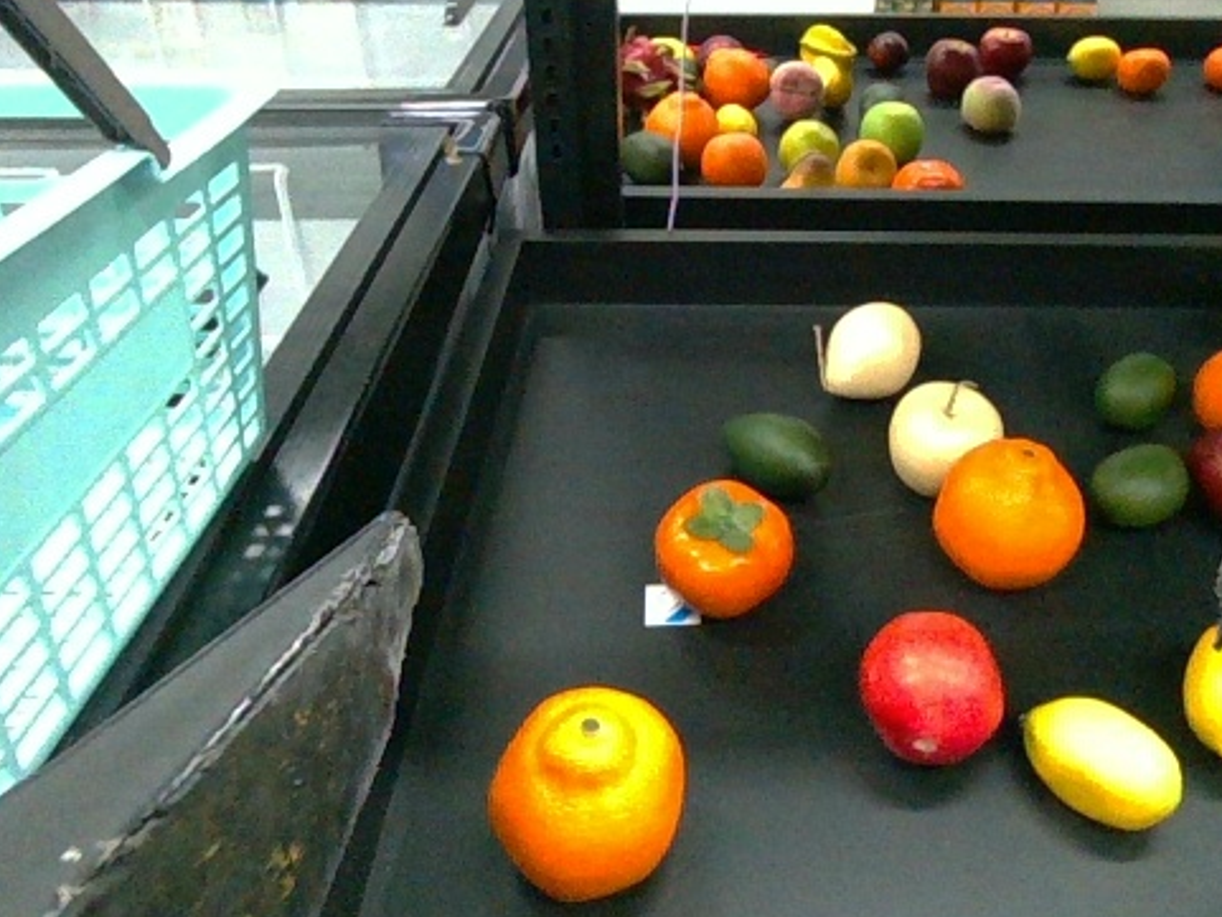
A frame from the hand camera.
The yellow oval lemon seen at column 1101, row 760 is roughly 60 millimetres across.
The distance between the lens and the persimmon seen at column 720, row 549 is 632 millimetres.
Between the red pomegranate seen at column 928, row 682 and the turquoise basket seen at column 67, row 410, the one that comes first in depth is the turquoise basket.
The yellow oval lemon seen at column 1101, row 760 sits 530 millimetres from the camera.
